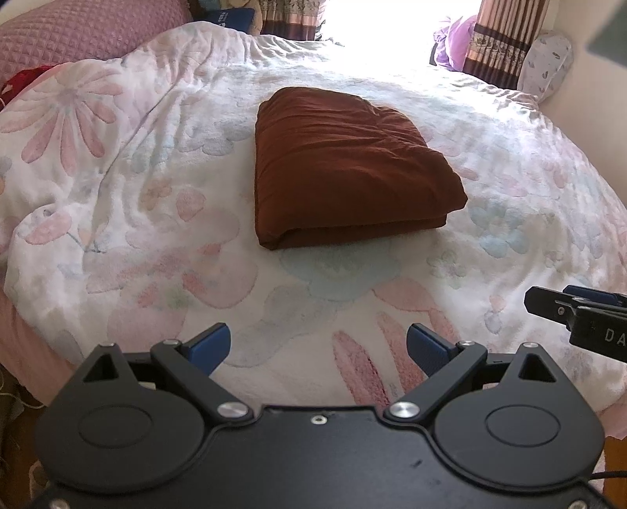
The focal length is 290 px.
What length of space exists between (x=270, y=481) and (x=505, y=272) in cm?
47.2

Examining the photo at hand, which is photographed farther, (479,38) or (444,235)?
(479,38)

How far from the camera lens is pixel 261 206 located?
37.9 centimetres

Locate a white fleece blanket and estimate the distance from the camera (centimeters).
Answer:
(129, 204), 43.0 centimeters

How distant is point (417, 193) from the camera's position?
35.2 cm

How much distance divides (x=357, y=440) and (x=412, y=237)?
1.333ft

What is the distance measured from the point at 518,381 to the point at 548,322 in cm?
39.2

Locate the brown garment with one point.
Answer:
(341, 172)

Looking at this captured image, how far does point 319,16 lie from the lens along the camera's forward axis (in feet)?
5.066

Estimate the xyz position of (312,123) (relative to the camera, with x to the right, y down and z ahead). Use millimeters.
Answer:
(-9, -207, 422)

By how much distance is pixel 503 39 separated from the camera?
1.424 metres

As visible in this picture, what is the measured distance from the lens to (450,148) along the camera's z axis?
63.5cm

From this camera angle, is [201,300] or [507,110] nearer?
[201,300]

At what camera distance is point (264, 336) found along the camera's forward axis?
0.308m

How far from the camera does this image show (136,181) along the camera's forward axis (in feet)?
1.530

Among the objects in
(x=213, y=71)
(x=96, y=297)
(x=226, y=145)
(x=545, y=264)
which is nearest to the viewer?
(x=96, y=297)

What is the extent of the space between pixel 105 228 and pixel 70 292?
5.54 inches

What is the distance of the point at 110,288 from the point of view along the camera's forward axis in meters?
0.308

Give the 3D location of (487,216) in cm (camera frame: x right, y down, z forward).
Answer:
(31.2, -7.4, 47.6)
